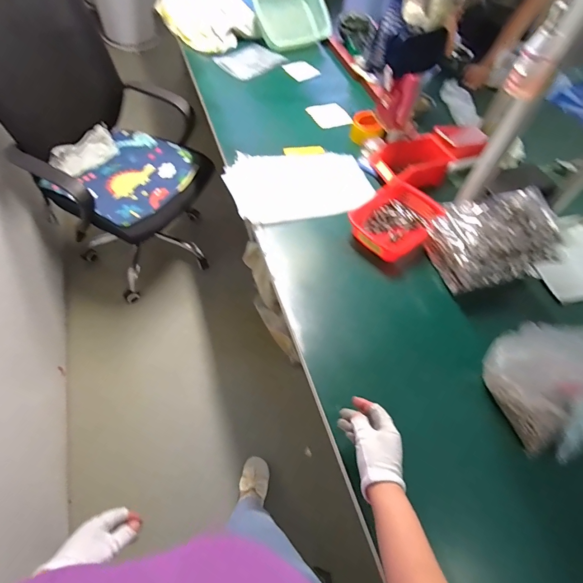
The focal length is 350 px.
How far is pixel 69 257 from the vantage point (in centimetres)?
152.7

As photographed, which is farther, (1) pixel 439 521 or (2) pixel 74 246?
(2) pixel 74 246

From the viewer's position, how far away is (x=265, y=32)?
50.51 inches

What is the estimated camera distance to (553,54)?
51.0 centimetres

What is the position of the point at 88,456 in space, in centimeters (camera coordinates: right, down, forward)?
(-60.0, 48.8, 104.8)

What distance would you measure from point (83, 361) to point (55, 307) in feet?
0.725

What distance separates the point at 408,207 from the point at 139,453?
101.5 centimetres

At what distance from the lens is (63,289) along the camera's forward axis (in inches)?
57.55

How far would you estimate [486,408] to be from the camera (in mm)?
694

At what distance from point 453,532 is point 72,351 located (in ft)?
4.396

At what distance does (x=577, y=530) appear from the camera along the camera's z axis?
855mm

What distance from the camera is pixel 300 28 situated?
1335 millimetres

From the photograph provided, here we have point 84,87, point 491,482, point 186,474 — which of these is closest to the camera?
point 491,482

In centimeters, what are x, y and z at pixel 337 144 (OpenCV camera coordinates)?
(14.0, -44.8, 107.7)

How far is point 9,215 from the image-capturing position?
1173mm

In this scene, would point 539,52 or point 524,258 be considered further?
point 524,258

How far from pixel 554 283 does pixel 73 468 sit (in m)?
1.358

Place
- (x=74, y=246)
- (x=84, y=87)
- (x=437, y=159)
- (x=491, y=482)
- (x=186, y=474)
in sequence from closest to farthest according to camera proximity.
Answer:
(x=491, y=482), (x=437, y=159), (x=186, y=474), (x=84, y=87), (x=74, y=246)

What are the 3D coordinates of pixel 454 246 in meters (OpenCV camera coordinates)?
(0.331, -0.092, 0.718)

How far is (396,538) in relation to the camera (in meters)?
0.392

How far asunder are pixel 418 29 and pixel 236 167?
1.641 ft

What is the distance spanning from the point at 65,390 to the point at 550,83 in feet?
5.033

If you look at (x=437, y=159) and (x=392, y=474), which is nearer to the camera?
(x=392, y=474)
